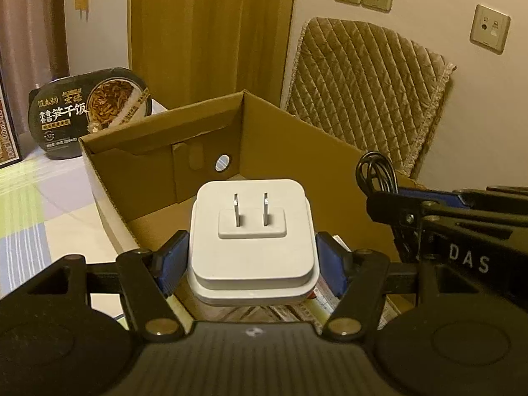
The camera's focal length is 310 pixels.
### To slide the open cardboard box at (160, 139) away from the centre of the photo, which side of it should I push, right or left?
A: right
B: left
A

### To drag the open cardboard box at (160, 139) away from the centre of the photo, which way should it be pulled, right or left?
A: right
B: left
B

